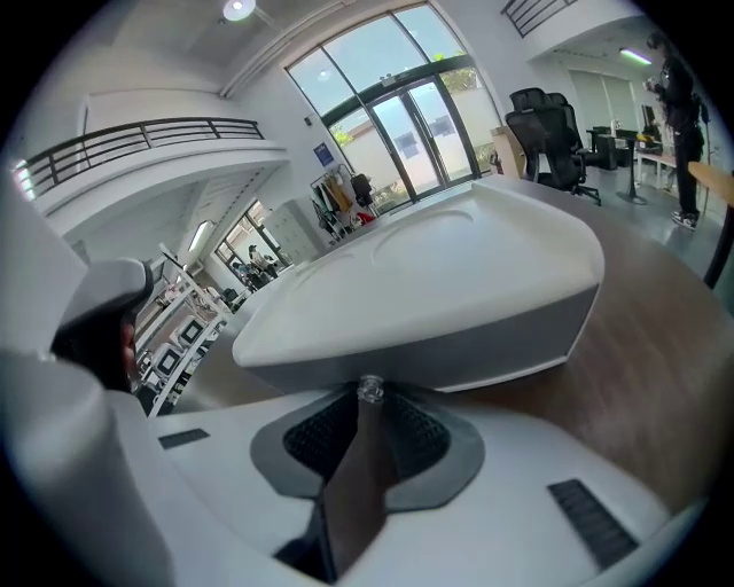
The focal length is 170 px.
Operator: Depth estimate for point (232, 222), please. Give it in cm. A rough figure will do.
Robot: I'd say 404 centimeters.
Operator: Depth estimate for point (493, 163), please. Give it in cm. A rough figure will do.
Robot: I'd say 265 centimeters.
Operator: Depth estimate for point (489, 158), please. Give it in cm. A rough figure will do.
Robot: I'd say 287 centimeters.
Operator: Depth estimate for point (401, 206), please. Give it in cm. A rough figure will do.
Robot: I'd say 402 centimeters.
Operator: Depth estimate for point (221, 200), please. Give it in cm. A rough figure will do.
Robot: I'd say 296 centimeters.
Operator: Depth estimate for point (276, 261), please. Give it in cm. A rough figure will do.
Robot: I'd say 493 centimeters.
